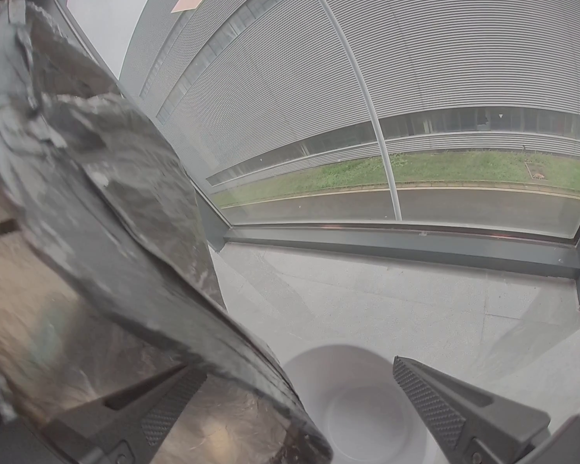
Range to the spot at pixel <463, 212>? Give it in metres. Answer in JSON.
Answer:
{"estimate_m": 0.409}
Range to the spot at pixel <323, 184>? Give it in metres. Answer in JSON.
Answer:
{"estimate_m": 0.603}
Range to the spot at pixel <432, 214>? Give it in metres. Answer in JSON.
Answer:
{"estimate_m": 0.471}
Range to the spot at pixel <354, 383>? Give it in metres. Answer in JSON.
Answer:
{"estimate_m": 0.325}
